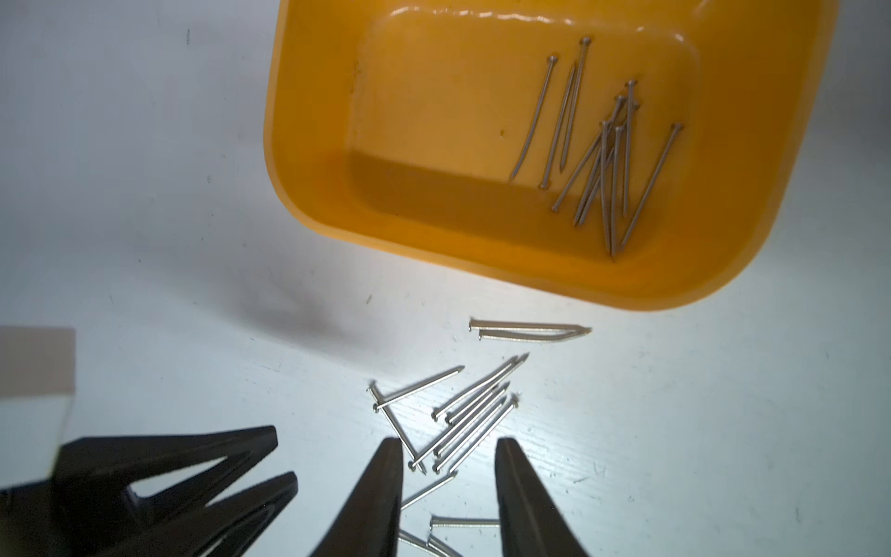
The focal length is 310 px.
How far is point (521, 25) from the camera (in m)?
0.198
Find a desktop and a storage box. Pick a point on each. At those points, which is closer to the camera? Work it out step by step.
Desktop: at (145, 241), depth ≈ 27.7 cm
Storage box: at (308, 183), depth ≈ 18.9 cm
Depths: 18.9 < 27.7
Closer: storage box
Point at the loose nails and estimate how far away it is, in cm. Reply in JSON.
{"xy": [475, 415], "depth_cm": 22.2}
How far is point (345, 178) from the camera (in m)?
0.225
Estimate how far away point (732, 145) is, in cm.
15.5
